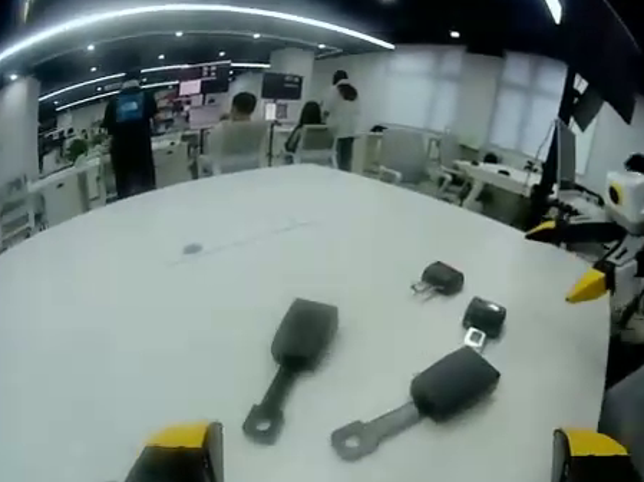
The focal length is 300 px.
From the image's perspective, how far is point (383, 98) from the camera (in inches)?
202.50

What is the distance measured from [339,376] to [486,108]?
4847mm

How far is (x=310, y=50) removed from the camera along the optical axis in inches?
223.01

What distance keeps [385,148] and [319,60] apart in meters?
4.337

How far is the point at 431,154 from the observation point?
3375 mm

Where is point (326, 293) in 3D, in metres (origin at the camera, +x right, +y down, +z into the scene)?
(0.005, 0.068, 0.390)

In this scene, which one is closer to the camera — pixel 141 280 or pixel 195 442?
pixel 195 442

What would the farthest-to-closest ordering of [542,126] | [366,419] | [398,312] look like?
[542,126] → [398,312] → [366,419]

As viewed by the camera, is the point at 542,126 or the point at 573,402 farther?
the point at 542,126

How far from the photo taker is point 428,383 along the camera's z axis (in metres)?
0.224

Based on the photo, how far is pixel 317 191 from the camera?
856mm

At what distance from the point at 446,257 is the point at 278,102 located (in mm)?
3685

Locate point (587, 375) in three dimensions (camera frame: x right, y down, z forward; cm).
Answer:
(31.2, 15.3, 23.1)

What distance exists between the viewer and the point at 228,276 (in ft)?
1.388

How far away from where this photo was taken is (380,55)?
5005 mm

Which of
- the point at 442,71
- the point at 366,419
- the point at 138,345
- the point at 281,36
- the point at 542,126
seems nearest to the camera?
the point at 366,419

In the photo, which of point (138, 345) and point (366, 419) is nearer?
point (366, 419)

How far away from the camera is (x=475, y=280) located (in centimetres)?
43.3

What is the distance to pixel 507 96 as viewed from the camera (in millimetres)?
3598

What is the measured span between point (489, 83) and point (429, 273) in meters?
4.756

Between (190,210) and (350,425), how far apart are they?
2.106 ft

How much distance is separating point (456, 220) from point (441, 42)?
16.558ft

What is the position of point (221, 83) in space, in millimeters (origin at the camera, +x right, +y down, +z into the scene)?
(-1447, -2157, 3615)
